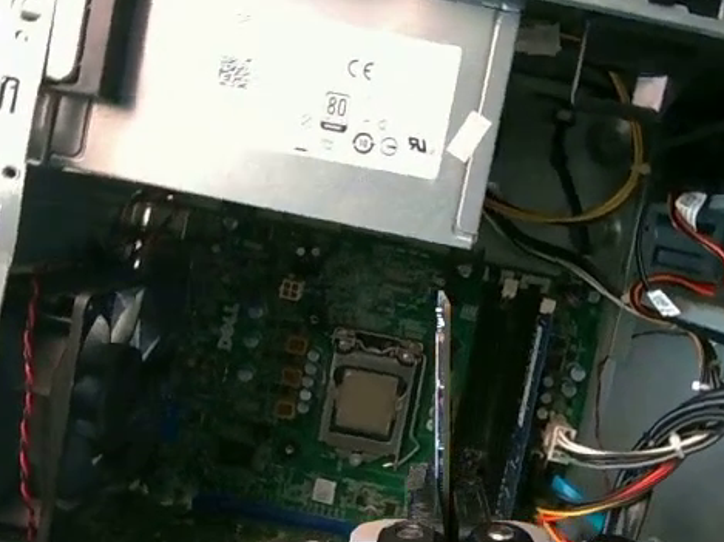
The distance from the camera to the processor socket near [363, 402] is 34 cm.
The nearer to the camera, of the spot at [218, 403] and the spot at [440, 111], is the spot at [440, 111].
Looking through the camera, the spot at [10, 179] is about 19 cm away.
The real-world distance between the spot at [653, 88] and the processor socket near [363, 402] is approximately 22 cm.
As the crow flies, the spot at [201, 136] to the spot at [290, 362] is 17 cm.
The depth of the spot at [300, 158] is 20 cm.
